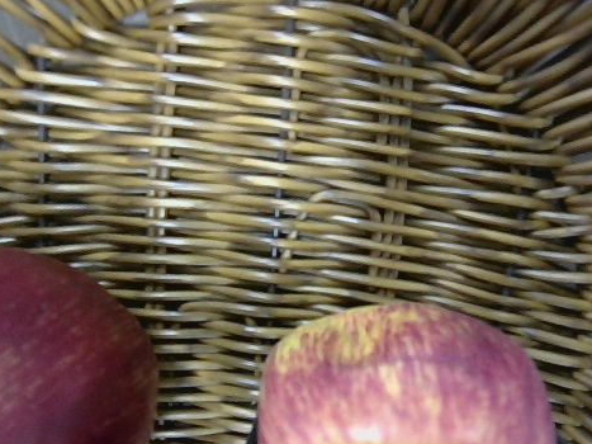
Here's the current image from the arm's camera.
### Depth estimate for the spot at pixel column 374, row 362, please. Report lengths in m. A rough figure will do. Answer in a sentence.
The spot at pixel column 374, row 362 lies at roughly 0.12 m from the camera.

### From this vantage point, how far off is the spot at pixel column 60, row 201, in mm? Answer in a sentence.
The spot at pixel column 60, row 201 sits 206 mm from the camera.

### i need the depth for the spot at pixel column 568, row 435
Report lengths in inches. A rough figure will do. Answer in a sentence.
The spot at pixel column 568, row 435 sits 8 in from the camera.

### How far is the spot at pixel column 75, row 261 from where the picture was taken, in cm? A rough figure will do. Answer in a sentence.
From where the picture was taken, the spot at pixel column 75, row 261 is about 20 cm away.

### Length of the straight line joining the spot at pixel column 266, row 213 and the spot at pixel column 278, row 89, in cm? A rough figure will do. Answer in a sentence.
The vector from the spot at pixel column 266, row 213 to the spot at pixel column 278, row 89 has a length of 4 cm.

